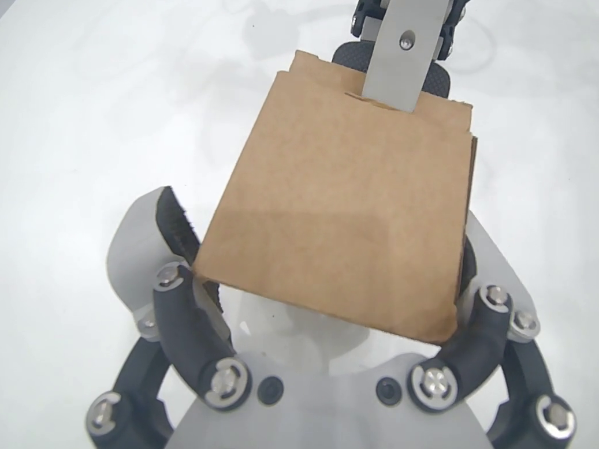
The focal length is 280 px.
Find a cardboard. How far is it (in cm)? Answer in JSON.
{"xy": [341, 213], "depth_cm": 9.2}
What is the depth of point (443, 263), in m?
0.09
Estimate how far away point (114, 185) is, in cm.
16.5
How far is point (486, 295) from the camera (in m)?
0.08
